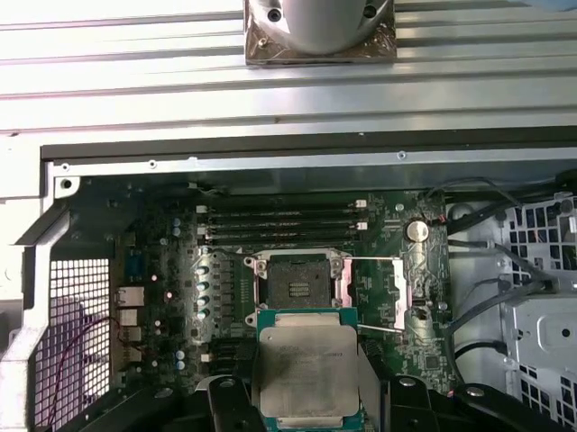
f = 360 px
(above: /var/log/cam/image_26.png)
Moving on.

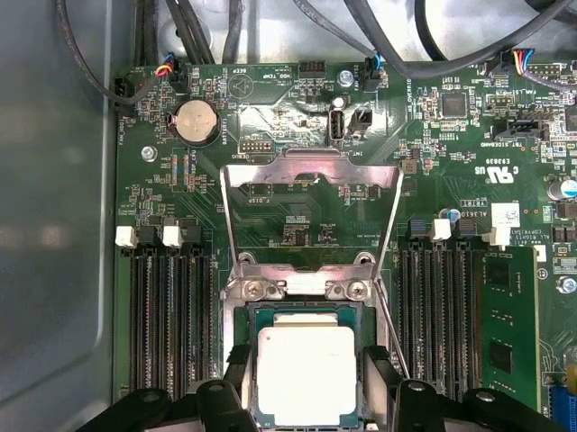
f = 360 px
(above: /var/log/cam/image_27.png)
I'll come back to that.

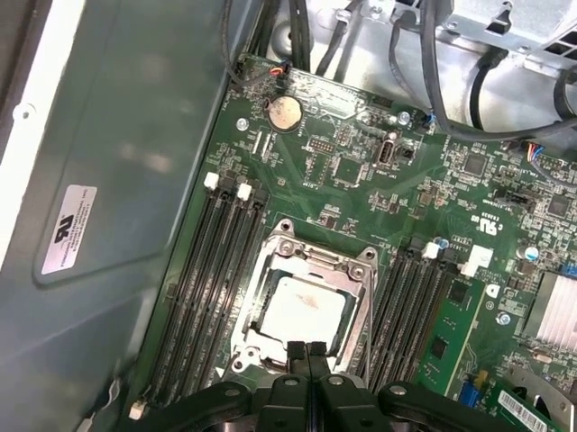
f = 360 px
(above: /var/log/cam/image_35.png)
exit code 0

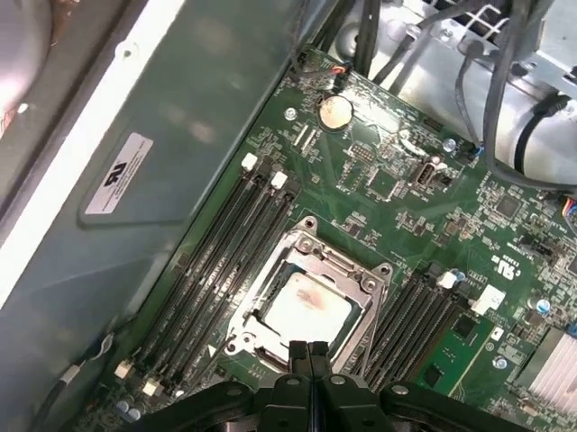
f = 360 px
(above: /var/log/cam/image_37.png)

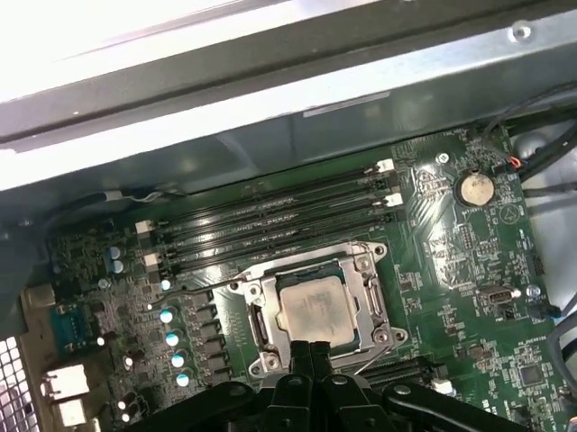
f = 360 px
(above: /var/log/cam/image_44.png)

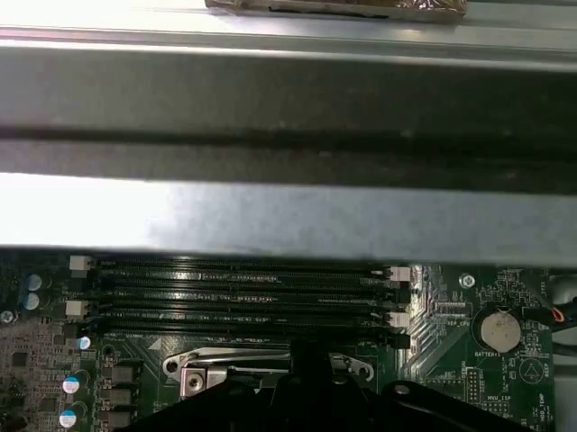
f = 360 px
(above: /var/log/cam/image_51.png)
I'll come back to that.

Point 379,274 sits 6.7 inches from the camera.
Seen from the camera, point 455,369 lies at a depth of 6.9 inches.
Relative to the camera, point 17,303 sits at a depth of 6.9 inches.
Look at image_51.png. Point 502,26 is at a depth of 8.8 inches.
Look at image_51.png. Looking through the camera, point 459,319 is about 7.0 inches away.
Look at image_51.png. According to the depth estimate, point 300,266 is 7.0 inches from the camera.
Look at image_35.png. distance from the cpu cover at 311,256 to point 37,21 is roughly 6.8 inches
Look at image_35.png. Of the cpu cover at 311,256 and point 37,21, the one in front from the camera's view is point 37,21.
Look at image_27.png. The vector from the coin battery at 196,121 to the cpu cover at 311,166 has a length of 2.3 inches.
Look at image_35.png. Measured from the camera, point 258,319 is 8.8 inches away.
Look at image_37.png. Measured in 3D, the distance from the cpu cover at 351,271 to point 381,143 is 3.2 inches.
